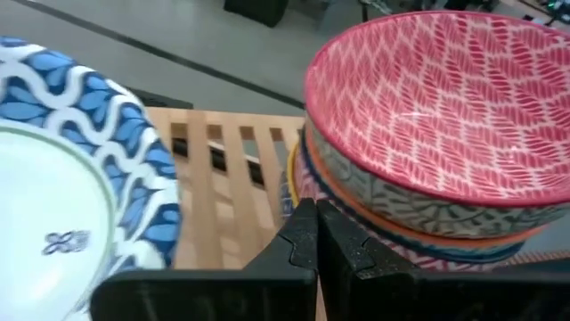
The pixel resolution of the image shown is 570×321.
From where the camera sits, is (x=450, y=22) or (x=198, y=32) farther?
(x=198, y=32)

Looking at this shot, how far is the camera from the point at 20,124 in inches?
6.06

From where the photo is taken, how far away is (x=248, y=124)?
0.26 m

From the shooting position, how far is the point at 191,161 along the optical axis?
8.31 inches

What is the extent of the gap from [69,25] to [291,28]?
5.994 feet

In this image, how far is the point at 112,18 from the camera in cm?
202.1

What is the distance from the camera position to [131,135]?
0.14 meters

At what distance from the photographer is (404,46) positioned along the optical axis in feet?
0.56

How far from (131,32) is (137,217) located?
2.33m

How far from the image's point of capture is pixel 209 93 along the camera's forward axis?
1.87 meters

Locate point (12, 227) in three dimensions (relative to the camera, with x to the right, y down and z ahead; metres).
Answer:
(-0.129, 0.030, 0.133)

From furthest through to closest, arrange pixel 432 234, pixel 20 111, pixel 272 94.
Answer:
1. pixel 272 94
2. pixel 20 111
3. pixel 432 234

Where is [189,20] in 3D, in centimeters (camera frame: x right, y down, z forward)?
(-81.4, -115.0, 233.8)

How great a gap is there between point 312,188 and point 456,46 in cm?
12.5

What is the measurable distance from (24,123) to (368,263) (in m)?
0.19

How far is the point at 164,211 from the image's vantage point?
11.8 centimetres

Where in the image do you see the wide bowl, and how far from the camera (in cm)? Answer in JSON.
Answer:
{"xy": [62, 179], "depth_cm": 15.0}

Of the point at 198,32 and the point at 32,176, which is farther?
the point at 198,32
